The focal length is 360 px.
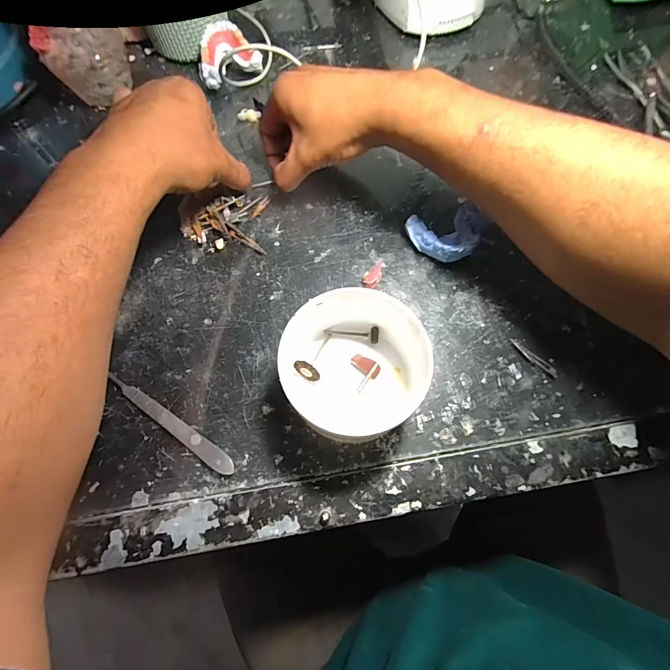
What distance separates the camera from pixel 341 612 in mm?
431

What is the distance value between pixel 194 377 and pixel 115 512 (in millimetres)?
101

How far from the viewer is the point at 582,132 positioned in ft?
0.647

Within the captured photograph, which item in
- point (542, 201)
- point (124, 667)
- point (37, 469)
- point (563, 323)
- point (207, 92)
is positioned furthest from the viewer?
point (124, 667)

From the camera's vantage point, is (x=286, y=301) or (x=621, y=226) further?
(x=286, y=301)

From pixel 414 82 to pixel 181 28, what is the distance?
29.3 centimetres

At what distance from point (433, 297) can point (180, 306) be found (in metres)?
0.206

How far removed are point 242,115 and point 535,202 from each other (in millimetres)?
297

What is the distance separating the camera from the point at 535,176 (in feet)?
0.676

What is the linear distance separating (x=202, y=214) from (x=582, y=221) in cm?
28.4

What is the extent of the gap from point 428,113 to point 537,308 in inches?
6.74

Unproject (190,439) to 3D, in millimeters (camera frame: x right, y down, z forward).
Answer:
(-102, 73, 255)

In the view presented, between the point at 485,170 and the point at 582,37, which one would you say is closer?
the point at 485,170

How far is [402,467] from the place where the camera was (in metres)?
0.254

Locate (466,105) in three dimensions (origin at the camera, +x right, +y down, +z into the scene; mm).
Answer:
(81, -141, 223)

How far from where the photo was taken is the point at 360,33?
1.387 feet

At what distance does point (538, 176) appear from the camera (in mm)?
205

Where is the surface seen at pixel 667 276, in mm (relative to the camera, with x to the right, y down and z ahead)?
(166, -29, 181)

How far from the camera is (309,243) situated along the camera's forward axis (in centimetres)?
31.8

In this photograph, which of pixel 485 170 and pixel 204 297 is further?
pixel 204 297

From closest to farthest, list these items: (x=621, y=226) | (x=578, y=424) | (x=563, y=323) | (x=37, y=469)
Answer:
(x=37, y=469)
(x=621, y=226)
(x=578, y=424)
(x=563, y=323)

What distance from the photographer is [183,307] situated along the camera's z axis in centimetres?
29.5

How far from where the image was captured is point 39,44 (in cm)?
32.3
